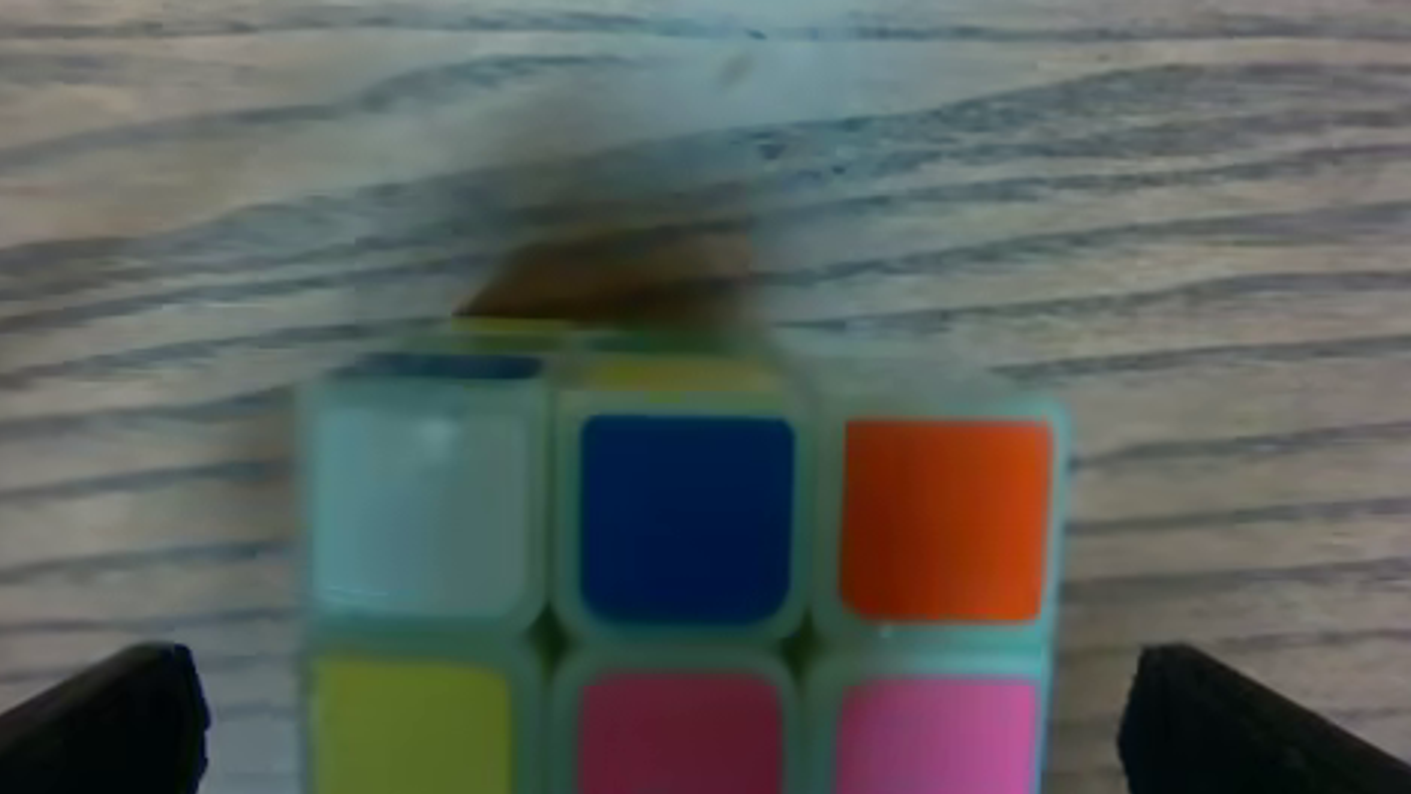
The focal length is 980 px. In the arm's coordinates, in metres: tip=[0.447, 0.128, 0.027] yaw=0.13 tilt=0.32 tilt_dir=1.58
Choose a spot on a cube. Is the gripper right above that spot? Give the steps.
Cube: at (681, 606)
Where the gripper would land: (645, 703)
Gap right in the image: about 0.001 m
Gap up in the image: about 0.019 m
Image right, in the arm's axes = (cos(yaw), sin(yaw)) = (cos(0.13), sin(0.13)) = (0.992, 0.130)
Image up, in the arm's axes = (-sin(yaw), cos(yaw)) = (-0.130, 0.992)
Move = gap right * image right + gap up * image up = 0.001 * (0.992, 0.130) + 0.019 * (-0.130, 0.992) = (-0.001, 0.019) m
Goal = tip + move = (0.447, 0.128) + (-0.001, 0.019) = (0.446, 0.147) m
Distance to move = sqrt((-0.001)^2 + 0.019^2) = 0.019 m
Lined up (within 0.02 m)? 0.019 < 0.02, so yes
